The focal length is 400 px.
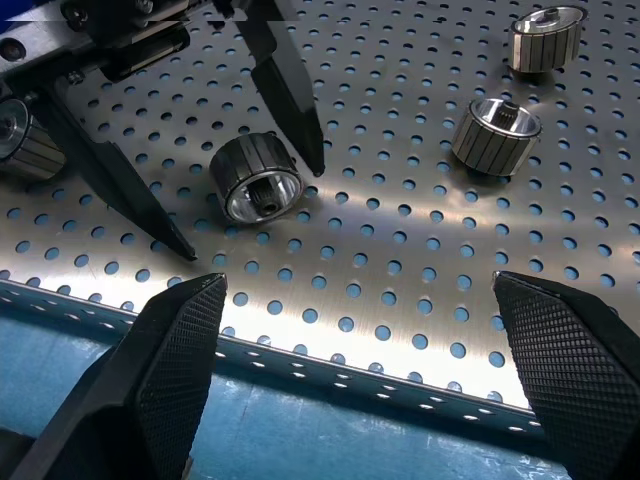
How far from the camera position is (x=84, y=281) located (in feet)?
0.58

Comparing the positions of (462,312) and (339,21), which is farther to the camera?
(339,21)

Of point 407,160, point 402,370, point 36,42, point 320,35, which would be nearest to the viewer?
point 36,42

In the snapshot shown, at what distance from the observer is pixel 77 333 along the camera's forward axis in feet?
0.59

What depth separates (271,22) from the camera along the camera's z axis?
0.515 ft

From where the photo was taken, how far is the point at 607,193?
0.21 meters

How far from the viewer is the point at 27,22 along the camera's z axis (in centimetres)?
11.8

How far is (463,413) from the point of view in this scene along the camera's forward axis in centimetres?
15.3

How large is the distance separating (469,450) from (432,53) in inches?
9.27

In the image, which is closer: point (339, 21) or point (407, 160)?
point (407, 160)

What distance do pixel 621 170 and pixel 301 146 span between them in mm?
177

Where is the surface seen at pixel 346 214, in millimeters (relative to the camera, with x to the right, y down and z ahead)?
(16, -13, 196)

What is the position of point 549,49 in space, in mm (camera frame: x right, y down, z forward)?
(135, -110, 225)

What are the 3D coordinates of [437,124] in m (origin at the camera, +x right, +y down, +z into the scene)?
(0.071, -0.067, 0.227)

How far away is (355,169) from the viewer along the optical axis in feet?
0.69

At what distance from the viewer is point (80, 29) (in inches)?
4.71

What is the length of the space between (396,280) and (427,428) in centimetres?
6.3

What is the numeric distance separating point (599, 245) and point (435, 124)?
10.5 centimetres

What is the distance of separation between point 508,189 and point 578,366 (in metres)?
0.15

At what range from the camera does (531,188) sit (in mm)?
206

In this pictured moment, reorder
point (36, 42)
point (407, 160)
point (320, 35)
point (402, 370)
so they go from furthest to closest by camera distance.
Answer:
point (320, 35), point (407, 160), point (402, 370), point (36, 42)

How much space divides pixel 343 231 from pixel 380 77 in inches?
4.59

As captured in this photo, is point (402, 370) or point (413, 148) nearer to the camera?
point (402, 370)
